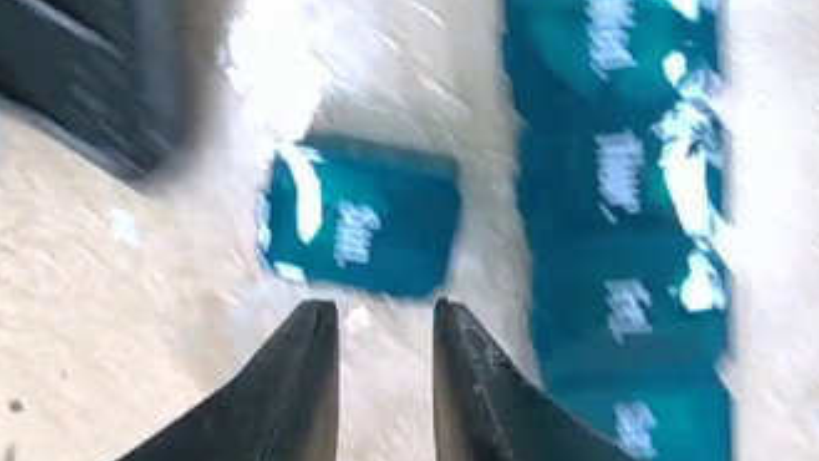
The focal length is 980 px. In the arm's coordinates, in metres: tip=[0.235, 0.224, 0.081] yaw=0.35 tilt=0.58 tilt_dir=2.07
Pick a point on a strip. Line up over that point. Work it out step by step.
Strip: at (611, 41)
Where the gripper would land: (411, 214)
Offset right in the image ≈ 0.037 m
Offset up in the image ≈ 0.037 m
Image right, in the arm's axes = (cos(yaw), sin(yaw)) = (cos(0.35), sin(0.35)) = (0.939, 0.343)
Image up, in the arm's axes = (-sin(yaw), cos(yaw)) = (-0.343, 0.939)
Move = offset right × image right + offset up × image up = 0.037 × (0.939, 0.343) + 0.037 × (-0.343, 0.939) = (0.022, 0.047) m
New position = tip + move = (0.235, 0.224) + (0.022, 0.047) = (0.257, 0.271) m
Length of the move = √(0.022² + 0.047²) = 0.052 m
Lined up already (within 0.02 m)? 0.052 ≥ 0.02, so no
